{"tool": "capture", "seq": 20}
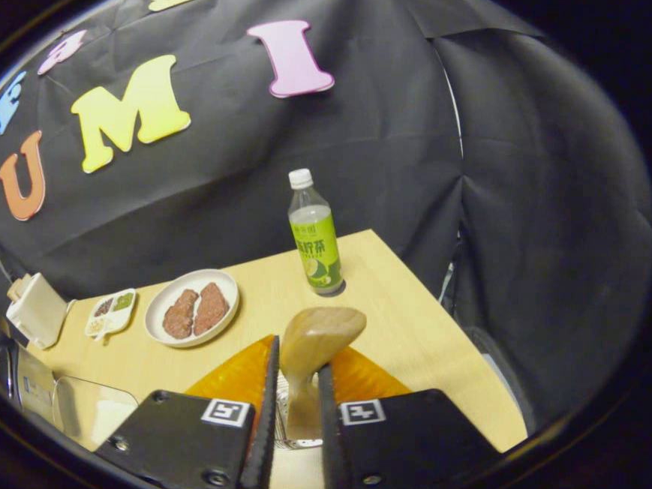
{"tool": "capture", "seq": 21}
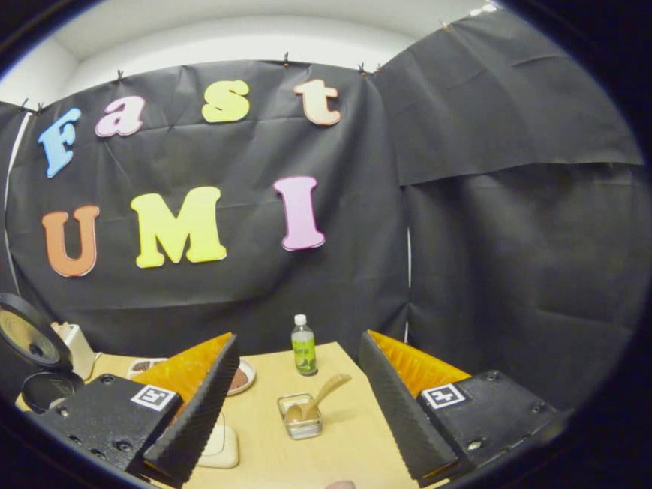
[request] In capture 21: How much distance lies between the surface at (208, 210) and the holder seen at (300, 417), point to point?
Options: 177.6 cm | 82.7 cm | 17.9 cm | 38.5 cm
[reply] 82.7 cm
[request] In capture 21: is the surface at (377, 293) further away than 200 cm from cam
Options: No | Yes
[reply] No
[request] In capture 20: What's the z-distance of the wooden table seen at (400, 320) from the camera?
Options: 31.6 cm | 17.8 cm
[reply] 31.6 cm
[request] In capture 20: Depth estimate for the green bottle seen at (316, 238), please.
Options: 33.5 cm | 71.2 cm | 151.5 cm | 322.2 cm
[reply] 33.5 cm
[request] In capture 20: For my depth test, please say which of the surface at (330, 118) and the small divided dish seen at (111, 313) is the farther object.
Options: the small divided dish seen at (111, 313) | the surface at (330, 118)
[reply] the surface at (330, 118)
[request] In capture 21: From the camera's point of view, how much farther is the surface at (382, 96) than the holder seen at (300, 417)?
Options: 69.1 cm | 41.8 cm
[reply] 69.1 cm
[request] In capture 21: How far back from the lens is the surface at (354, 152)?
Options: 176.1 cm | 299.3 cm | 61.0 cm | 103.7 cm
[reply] 103.7 cm
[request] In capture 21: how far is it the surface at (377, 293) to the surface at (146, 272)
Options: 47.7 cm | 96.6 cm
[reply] 96.6 cm
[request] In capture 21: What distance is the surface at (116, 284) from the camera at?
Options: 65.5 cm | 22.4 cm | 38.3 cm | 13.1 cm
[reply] 65.5 cm
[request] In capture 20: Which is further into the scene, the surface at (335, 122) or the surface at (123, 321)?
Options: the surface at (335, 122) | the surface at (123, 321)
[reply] the surface at (335, 122)
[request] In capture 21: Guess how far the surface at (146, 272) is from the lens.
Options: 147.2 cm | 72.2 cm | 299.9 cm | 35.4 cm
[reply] 72.2 cm
